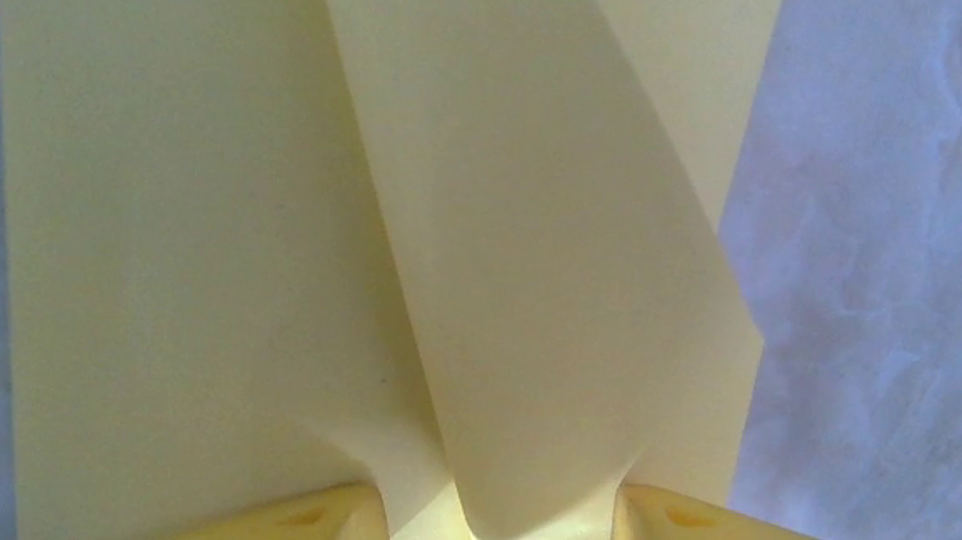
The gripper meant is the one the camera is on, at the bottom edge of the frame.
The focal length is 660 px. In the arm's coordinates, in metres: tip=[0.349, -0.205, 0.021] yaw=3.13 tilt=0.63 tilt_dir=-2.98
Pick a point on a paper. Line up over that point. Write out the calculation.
Paper: at (225, 349)
Going straight down, the gripper lands at: (471, 494)
Offset right in the picture ≈ -0.030 m
Offset up in the picture ≈ 0.031 m
Picture right, in the arm's axes = (cos(yaw), sin(yaw)) = (cos(3.13), sin(3.13)) = (-1.000, 0.012)
Picture up, in the arm's axes = (-sin(yaw), cos(yaw)) = (-0.012, -1.000)
Move = offset right · picture right + offset up · picture up = -0.030 · (-1.000, 0.012) + 0.031 · (-0.012, -1.000) = (0.030, -0.031) m
Target = tip + move = (0.349, -0.205) + (0.030, -0.031) = (0.379, -0.236) m
Length of the move = √(0.030² + (-0.031)²) = 0.043 m
Lined up to begin with (within 0.02 m)? 0.043 ≥ 0.02, so no
